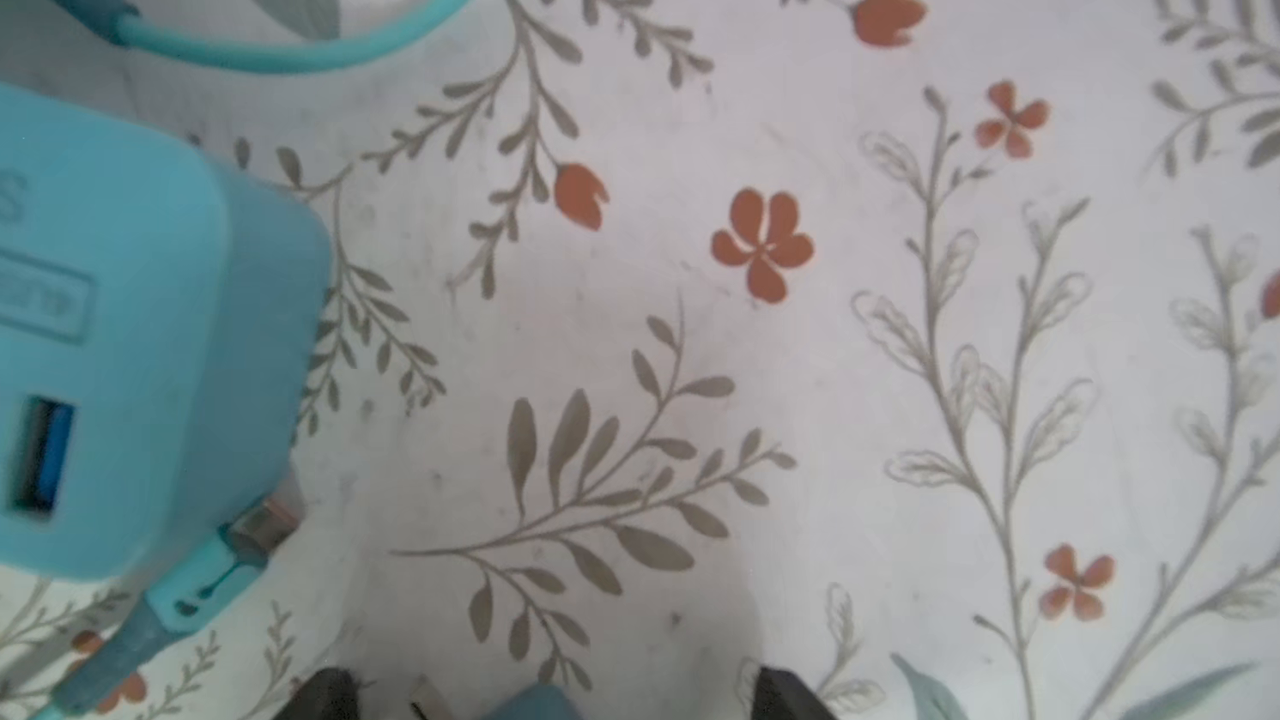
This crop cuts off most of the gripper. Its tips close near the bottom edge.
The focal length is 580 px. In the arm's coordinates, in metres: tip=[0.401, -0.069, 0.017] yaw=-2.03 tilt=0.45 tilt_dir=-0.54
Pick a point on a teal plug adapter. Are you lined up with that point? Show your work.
Teal plug adapter: at (33, 298)
Where the gripper would land: (558, 707)
Offset right in the image ≈ -0.060 m
Offset up in the image ≈ 0.058 m
Image right, in the arm's axes = (cos(yaw), sin(yaw)) = (cos(-2.03), sin(-2.03)) = (-0.443, -0.896)
Image up, in the arm's axes = (-sin(yaw), cos(yaw)) = (0.896, -0.443)
Move = offset right × image right + offset up × image up = -0.060 × (-0.443, -0.896) + 0.058 × (0.896, -0.443) = (0.079, 0.028) m
New position = tip + move = (0.401, -0.069) + (0.079, 0.028) = (0.480, -0.041) m
Distance to move = √(0.079² + 0.028²) = 0.084 m
Lined up (within 0.02 m)? 0.084 ≥ 0.02, so no
